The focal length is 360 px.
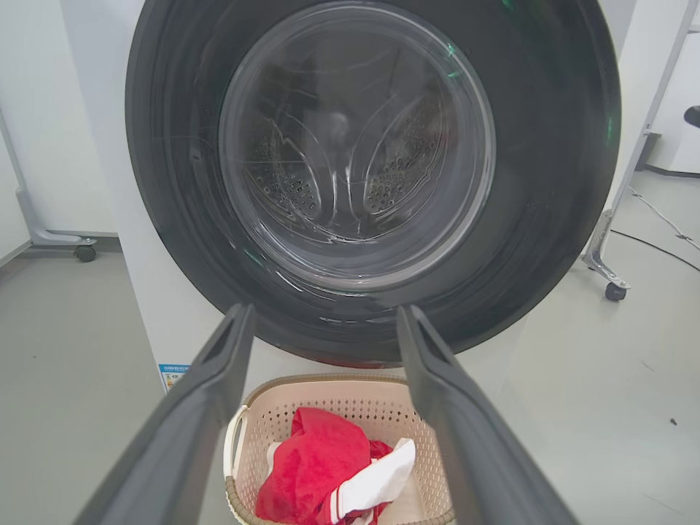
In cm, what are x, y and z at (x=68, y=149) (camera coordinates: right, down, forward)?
(-79.1, -31.8, 94.6)

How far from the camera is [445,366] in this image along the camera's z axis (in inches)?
3.11

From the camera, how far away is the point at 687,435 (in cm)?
63.9

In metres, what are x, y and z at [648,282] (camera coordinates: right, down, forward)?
(0.932, 0.063, 1.145)

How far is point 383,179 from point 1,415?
0.741 meters

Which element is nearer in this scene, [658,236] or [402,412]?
[402,412]

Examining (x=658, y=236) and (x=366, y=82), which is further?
(x=658, y=236)

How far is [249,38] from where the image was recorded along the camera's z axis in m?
0.341

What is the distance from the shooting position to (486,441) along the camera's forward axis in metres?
0.063

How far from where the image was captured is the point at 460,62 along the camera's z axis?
356 mm

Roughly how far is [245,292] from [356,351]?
0.153 meters

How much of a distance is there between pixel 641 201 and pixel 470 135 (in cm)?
211.1

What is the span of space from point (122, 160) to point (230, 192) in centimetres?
12.3

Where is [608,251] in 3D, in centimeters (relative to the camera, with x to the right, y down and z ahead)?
(94.8, -4.1, 134.7)

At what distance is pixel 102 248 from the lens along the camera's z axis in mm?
1122

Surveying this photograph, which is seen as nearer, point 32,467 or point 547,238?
point 547,238

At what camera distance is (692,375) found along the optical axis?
780mm

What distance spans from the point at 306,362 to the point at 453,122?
0.378 m

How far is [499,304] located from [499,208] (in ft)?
0.340

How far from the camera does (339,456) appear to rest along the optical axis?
16.53 inches

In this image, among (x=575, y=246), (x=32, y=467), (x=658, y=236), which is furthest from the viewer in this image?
(x=658, y=236)

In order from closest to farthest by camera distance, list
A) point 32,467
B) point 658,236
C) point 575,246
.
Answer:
point 575,246 < point 32,467 < point 658,236

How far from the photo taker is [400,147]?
42.7cm
